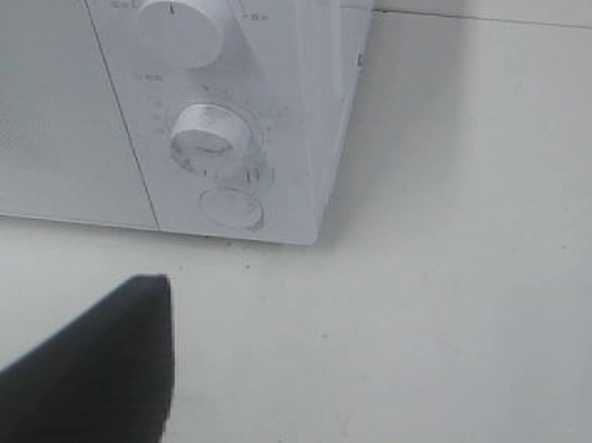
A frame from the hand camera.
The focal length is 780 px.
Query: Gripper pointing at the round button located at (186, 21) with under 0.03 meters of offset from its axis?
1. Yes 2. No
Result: 2. No
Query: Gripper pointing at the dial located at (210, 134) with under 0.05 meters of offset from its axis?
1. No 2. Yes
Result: 1. No
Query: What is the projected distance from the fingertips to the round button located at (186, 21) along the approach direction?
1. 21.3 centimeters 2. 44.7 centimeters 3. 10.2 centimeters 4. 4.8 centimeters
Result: 1. 21.3 centimeters
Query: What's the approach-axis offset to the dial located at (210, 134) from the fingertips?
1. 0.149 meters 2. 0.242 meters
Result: 2. 0.242 meters
